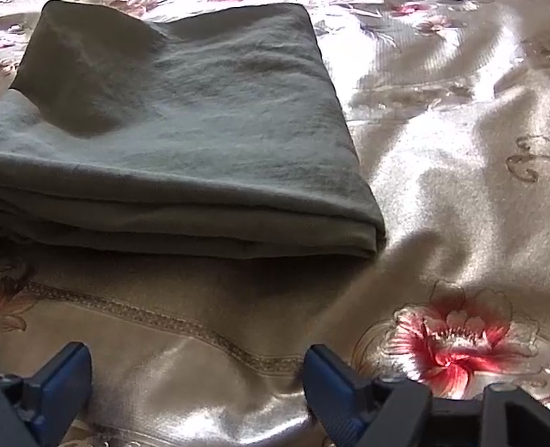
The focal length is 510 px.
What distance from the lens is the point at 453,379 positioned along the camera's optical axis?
0.517ft

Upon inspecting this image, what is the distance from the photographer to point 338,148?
0.226m

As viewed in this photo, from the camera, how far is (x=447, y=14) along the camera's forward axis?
0.368 metres

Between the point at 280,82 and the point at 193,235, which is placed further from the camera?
the point at 280,82

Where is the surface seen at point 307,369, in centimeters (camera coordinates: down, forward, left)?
(3.6, 12.5, -0.9)

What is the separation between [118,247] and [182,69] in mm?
154

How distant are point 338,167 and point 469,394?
4.15 inches

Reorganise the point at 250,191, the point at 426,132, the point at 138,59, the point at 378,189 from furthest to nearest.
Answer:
the point at 138,59 > the point at 426,132 > the point at 378,189 > the point at 250,191

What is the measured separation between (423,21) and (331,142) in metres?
0.203

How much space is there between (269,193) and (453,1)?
1.012 ft

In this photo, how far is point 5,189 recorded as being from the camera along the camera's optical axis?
0.597 feet

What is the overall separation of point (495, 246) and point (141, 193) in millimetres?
139

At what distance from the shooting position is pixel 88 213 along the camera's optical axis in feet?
0.602

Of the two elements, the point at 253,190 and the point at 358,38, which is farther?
the point at 358,38

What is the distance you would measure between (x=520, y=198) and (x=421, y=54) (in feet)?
0.506

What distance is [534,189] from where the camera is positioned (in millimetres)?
213

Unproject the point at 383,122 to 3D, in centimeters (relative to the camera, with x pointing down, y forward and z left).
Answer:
(-5.5, 27.2, -6.0)

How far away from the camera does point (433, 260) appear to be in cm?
19.3

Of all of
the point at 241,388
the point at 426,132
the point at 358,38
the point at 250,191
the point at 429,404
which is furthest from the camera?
the point at 358,38

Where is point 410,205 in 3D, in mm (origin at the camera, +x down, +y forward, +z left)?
(-8, 215, -58)

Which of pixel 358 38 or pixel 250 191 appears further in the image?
pixel 358 38

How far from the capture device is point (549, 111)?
0.254 m

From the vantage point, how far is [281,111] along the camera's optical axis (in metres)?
0.256
